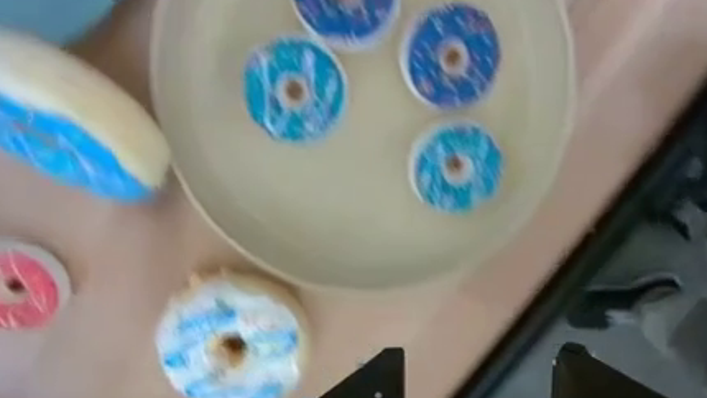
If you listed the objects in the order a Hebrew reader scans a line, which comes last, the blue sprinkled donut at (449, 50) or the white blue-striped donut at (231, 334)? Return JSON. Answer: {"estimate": "the white blue-striped donut"}
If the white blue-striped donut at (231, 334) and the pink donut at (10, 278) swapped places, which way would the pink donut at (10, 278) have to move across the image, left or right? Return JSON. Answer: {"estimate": "right"}
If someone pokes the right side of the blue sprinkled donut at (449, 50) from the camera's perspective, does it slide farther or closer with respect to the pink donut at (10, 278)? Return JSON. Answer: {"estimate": "closer"}
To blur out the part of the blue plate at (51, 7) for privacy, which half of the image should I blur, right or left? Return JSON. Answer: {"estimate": "left"}
